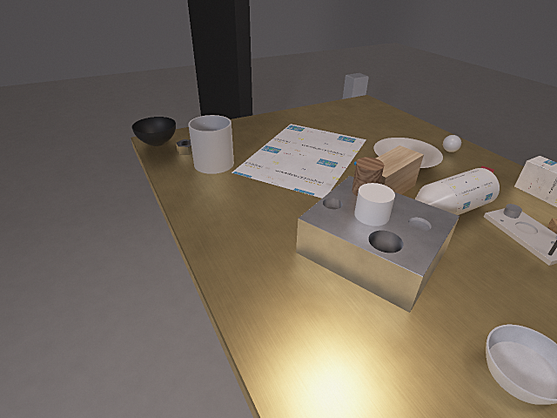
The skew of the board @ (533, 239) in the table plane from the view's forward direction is 20 deg.
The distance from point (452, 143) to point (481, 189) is 9.6 inches.
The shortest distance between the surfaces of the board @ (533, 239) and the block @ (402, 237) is 4.9 inches.
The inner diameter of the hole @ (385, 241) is 1.8 inches.
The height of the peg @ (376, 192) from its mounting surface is 1.6 inches.
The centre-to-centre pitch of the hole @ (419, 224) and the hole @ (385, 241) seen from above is 2.7 inches.
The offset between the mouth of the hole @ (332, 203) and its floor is 0.7 inches.
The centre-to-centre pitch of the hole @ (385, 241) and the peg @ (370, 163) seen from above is 4.8 inches.
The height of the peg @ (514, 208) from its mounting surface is 0.5 inches.
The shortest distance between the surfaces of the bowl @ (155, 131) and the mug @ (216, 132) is 2.7 inches.
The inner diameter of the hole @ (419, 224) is 1.2 inches.
